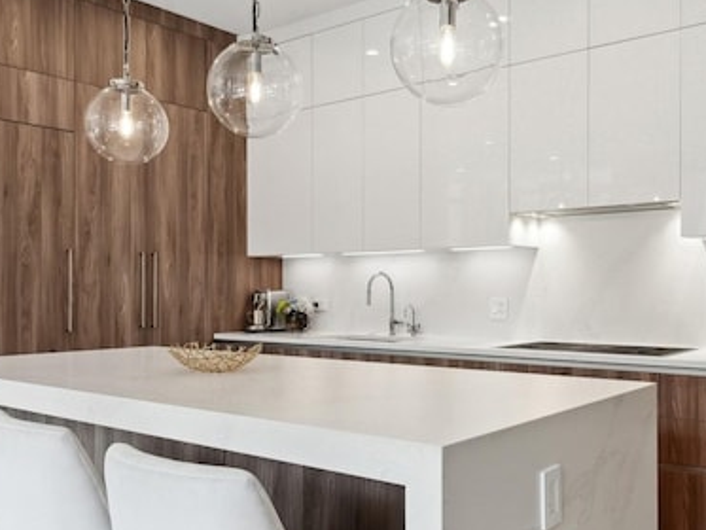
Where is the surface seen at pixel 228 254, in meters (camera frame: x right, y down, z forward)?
(-0.79, -0.06, 5.07)

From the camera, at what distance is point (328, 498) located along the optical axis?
1935mm

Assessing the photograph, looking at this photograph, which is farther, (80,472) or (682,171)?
(682,171)

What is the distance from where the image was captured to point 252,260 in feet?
17.2

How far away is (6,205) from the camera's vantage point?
4.05 metres

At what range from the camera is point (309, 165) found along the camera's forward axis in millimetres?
4770

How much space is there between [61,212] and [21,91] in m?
0.63

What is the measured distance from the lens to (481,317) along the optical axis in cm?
429

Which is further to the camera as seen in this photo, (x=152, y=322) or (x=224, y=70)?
(x=152, y=322)

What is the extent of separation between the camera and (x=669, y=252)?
11.6ft

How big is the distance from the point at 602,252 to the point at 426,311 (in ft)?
3.82

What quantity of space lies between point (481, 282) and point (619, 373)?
52.7 inches

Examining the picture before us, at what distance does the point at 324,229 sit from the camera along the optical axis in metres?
4.66

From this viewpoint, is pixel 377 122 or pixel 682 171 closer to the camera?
pixel 682 171

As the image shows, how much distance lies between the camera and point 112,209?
4477 mm

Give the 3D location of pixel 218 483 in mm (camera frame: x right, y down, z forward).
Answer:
(-214, 352, 1257)

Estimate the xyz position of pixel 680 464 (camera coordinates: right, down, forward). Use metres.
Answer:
(1.30, 0.79, 2.93)

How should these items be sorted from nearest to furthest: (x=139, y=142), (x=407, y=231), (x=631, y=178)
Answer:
(x=139, y=142)
(x=631, y=178)
(x=407, y=231)

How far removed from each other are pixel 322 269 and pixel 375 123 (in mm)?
1136

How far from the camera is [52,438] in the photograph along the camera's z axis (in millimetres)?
1723

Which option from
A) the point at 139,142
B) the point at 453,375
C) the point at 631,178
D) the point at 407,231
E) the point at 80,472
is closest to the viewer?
the point at 80,472

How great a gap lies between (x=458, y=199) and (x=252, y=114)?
184cm

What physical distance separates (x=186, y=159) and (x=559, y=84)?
234cm
